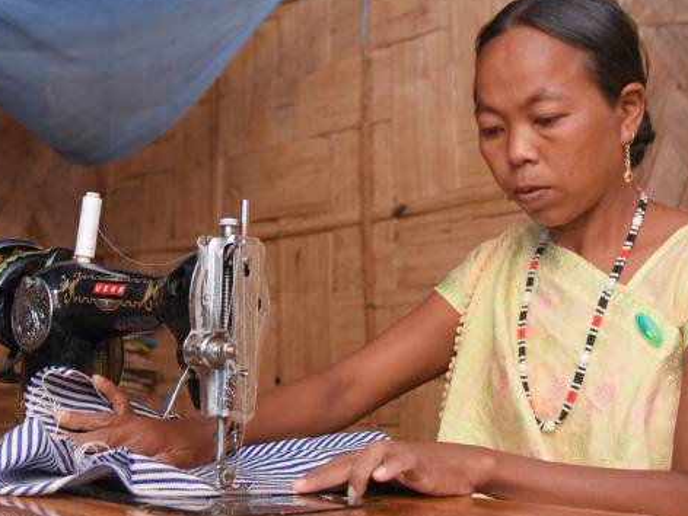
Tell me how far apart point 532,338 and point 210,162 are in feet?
10.3

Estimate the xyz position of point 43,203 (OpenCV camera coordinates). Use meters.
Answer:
(-1.49, -0.27, 5.07)

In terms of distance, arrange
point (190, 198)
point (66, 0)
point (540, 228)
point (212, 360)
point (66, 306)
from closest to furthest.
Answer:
point (212, 360)
point (66, 306)
point (540, 228)
point (66, 0)
point (190, 198)

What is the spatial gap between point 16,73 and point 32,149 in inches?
59.7

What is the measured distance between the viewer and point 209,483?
126cm

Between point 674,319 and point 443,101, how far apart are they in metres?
2.30

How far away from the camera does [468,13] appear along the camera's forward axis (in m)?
3.74

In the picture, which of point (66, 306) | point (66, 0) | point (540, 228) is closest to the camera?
point (66, 306)

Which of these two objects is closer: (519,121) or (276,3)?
(519,121)

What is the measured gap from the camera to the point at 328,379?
1791mm

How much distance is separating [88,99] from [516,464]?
9.07 ft

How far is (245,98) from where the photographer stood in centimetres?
456

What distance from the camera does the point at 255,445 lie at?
165cm

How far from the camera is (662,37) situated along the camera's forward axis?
3.82 m

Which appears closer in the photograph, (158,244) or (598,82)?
(598,82)

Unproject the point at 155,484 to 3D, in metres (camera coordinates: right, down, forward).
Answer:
(-0.22, 0.26, 1.18)

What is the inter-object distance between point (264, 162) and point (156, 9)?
3.36 ft

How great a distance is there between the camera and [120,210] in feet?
17.1

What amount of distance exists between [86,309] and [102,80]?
7.69ft

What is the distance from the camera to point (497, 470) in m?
1.34

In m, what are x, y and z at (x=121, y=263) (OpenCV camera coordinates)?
(-1.07, 0.02, 4.99)

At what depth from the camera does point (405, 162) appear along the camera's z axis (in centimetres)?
388

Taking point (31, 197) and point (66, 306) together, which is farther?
point (31, 197)
